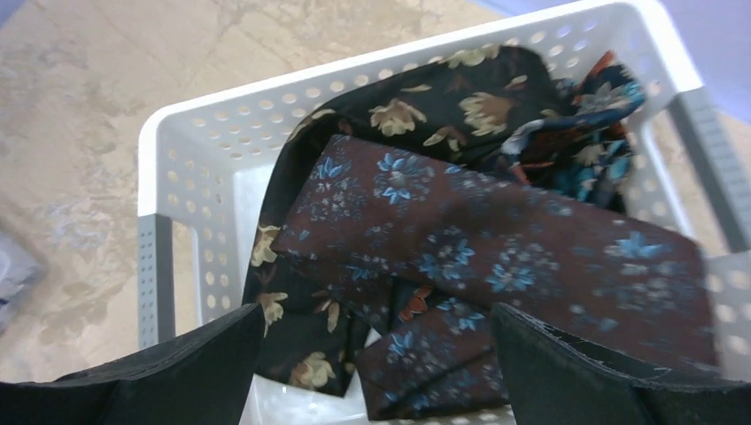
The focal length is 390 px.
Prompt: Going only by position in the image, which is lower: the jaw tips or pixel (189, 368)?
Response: Pixel (189, 368) is lower in the image.

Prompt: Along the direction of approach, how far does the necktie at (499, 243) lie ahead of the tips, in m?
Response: I'd say 0.047 meters.

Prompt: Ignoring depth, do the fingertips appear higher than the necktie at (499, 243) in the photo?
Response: No.

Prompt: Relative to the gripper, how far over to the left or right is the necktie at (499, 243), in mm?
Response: 61 millimeters right, roughly.

